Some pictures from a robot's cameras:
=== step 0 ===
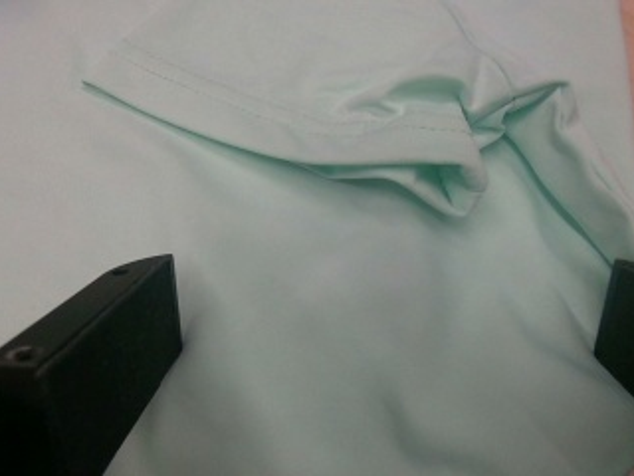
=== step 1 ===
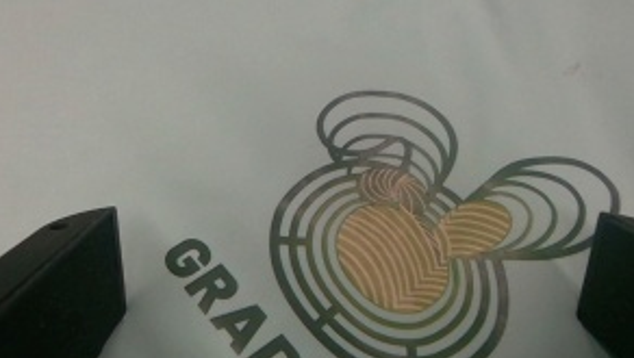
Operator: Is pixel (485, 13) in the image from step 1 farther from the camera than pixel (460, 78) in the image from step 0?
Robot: Yes.
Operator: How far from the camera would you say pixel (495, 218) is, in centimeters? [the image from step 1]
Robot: 11 cm.
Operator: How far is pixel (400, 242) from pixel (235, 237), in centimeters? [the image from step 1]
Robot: 4 cm.
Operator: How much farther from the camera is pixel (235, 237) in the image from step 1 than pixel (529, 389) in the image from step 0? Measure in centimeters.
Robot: 3 cm.
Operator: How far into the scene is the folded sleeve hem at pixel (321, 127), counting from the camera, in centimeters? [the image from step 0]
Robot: 10 cm.
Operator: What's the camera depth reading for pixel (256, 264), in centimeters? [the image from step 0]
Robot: 9 cm.
